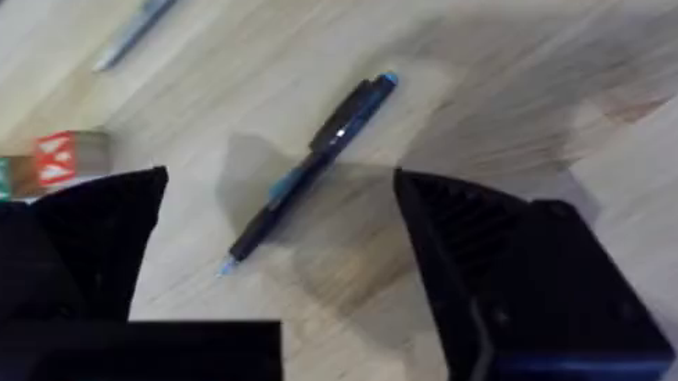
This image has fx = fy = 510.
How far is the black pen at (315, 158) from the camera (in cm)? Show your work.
Real size ~ 14.7 cm
Edge pixels: (219, 274), (387, 72)
Apparent size = sqrt((387 - 219)**2 + (274 - 72)**2) = 263 px
Distance = focal length * real size / apparent size = 510 * 14.7 / 263 = 28.5 cm
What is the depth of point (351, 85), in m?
0.273
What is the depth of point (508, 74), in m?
0.245
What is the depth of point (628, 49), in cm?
22.7
